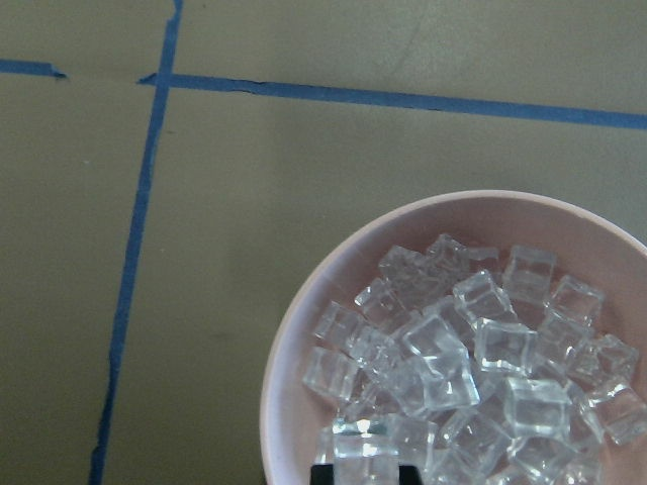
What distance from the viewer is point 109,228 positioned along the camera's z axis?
32.7 cm

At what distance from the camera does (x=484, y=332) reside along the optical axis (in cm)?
23.6

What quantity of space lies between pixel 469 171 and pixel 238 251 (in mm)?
165

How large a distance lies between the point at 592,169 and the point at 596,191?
0.050 feet

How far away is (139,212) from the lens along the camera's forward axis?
32.7cm

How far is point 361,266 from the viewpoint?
0.807ft

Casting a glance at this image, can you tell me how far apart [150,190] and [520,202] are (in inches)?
9.53

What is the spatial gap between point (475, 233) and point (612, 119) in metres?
0.15

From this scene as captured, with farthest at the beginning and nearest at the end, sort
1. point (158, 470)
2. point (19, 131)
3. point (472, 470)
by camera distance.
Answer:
point (19, 131) → point (158, 470) → point (472, 470)

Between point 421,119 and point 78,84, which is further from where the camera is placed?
point 78,84

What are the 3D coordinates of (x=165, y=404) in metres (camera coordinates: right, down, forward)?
(-0.106, 0.108, 0.309)

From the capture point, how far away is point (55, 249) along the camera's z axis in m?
0.33

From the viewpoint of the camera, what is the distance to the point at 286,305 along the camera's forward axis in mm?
312

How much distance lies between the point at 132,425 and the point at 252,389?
0.08 m

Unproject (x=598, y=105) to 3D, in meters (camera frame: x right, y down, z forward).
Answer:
(0.184, -0.091, 0.313)

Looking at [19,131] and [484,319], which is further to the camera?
[19,131]

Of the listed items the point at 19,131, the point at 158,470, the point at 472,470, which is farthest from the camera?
the point at 19,131

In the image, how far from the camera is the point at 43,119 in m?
0.34

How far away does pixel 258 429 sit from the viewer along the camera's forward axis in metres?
0.30

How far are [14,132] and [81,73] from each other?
2.57 inches

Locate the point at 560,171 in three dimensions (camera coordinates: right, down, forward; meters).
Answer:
(0.156, -0.046, 0.310)

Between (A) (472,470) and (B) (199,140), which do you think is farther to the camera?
(B) (199,140)

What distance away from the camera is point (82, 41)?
34.5 cm
